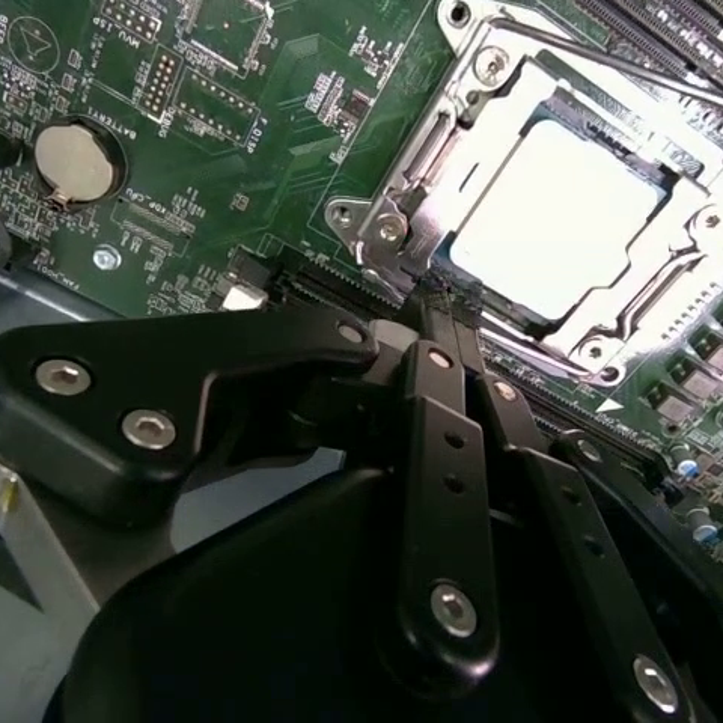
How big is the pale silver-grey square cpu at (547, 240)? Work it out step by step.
Physical span ~ 4.4 cm
Opposite edges: (511, 299), (604, 149)
Span in the image = sqrt((604 - 511)**2 + (299 - 149)**2) = 176 px
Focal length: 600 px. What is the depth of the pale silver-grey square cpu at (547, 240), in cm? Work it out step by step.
Depth = focal length * physical span / span in the image = 600 * 4.4 / 176 = 15.0 cm
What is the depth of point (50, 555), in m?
0.066
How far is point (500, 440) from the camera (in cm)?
10.6
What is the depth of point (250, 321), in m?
0.102
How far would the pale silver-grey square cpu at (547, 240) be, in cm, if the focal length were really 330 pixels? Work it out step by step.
Depth = focal length * physical span / span in the image = 330 * 4.4 / 176 = 8.3 cm
